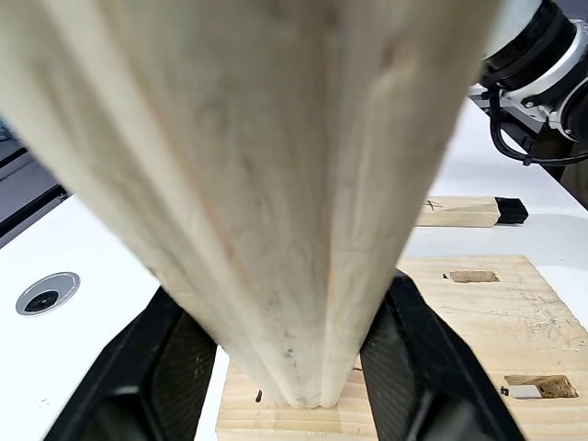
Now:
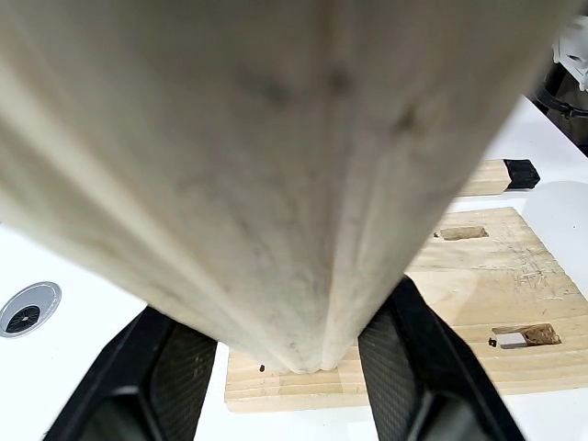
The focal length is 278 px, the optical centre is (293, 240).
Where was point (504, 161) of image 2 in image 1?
[495, 198]
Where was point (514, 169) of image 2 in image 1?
[503, 205]
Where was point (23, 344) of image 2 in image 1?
[37, 325]
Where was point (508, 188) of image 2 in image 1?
[498, 222]
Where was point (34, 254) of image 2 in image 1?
[62, 249]
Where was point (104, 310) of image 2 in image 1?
[116, 299]
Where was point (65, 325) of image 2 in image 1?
[79, 309]
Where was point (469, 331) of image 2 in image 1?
hidden
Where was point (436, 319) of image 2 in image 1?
on the gripper
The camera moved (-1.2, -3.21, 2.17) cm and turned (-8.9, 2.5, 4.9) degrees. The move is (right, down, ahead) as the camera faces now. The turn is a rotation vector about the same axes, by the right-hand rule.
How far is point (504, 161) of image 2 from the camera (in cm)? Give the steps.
Same point in image 1: (495, 198)
Lens distortion: small
Without the rotation = (495, 198) rotated by (8.9, -2.5, -4.9) degrees = (479, 137)
Parallax in x = 479 - 504 = -25 px
Pixels from centre = 479 - 293 = 186 px
Depth = (focal length * move right - pixels from centre * move ahead) / parallax = (278 * (-1.2) - 186 * 2.17) / (-25) = (-333.6 - 403.62) / (-25) = -737.22 / (-25) = 29.5 cm
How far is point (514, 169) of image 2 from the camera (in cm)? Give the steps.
Same point in image 1: (503, 205)
Lens distortion: small
Without the rotation = (503, 205) rotated by (8.9, -2.5, -4.9) degrees = (486, 144)
Parallax in x = 486 - 514 = -28 px
Pixels from centre = 486 - 293 = 193 px
Depth = (focal length * move right - pixels from centre * move ahead) / parallax = (278 * (-1.2) - 193 * 2.17) / (-28) = (-333.6 - 418.81) / (-28) = -752.41 / (-28) = 26.9 cm
